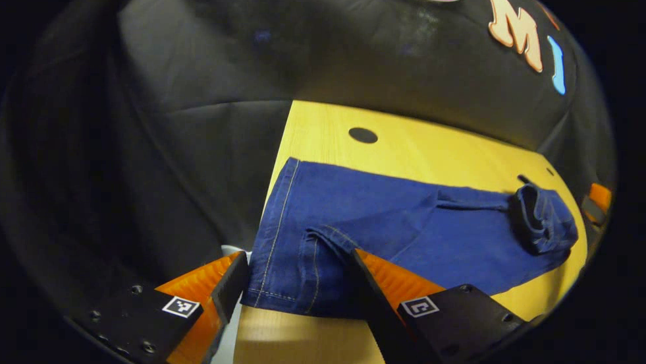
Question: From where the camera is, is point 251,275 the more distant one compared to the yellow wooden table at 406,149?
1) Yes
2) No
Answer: 2

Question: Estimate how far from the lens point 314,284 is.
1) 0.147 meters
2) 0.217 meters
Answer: 1

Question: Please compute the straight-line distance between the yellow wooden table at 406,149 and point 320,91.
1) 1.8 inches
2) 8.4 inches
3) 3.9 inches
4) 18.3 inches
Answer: 2

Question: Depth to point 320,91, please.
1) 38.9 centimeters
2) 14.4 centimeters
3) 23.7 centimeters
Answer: 1

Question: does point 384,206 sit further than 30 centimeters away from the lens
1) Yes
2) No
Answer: 2

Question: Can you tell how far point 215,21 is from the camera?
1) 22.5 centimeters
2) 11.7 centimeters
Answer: 1

